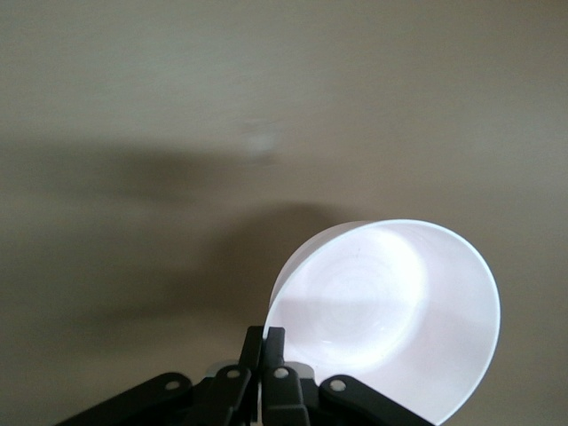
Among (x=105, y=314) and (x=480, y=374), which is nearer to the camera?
(x=480, y=374)

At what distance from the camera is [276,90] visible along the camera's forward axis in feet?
0.744

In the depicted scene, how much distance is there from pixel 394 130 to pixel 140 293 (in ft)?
0.716

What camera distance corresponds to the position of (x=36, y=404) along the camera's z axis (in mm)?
240

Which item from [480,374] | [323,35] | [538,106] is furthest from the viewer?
[538,106]

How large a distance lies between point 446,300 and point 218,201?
0.154 meters

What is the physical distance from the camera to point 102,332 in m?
0.239

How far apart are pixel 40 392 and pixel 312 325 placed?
7.88 inches

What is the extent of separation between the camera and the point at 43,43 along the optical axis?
187 millimetres

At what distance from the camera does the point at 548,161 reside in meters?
0.305

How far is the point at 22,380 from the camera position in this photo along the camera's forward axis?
0.233 meters

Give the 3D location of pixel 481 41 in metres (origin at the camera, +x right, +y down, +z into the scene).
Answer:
(0.147, -0.133, 0.257)

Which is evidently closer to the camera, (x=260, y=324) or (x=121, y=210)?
(x=121, y=210)

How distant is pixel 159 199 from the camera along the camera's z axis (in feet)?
0.739

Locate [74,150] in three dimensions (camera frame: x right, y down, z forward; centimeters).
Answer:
(-12.7, -4.0, 20.5)

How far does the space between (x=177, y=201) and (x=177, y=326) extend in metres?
0.095

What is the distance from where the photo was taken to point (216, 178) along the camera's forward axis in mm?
232
